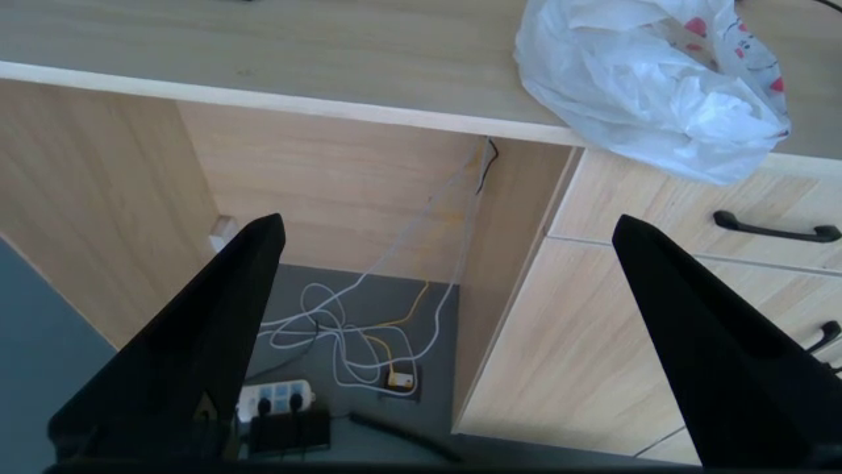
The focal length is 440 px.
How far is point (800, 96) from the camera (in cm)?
46.1
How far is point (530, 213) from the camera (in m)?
0.567
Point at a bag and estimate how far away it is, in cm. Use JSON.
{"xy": [658, 79], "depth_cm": 32.5}
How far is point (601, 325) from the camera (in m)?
0.637
